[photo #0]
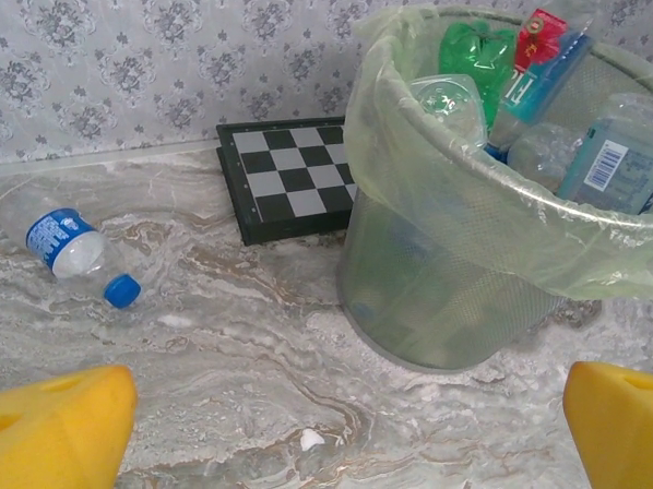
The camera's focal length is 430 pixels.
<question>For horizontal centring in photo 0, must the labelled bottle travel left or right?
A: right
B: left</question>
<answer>A</answer>
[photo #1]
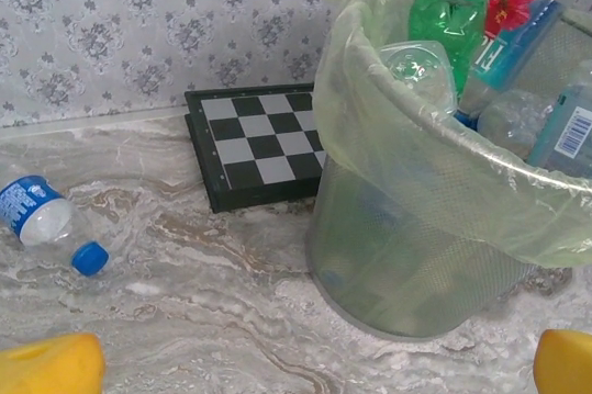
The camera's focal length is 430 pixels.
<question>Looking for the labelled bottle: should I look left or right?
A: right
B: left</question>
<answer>B</answer>
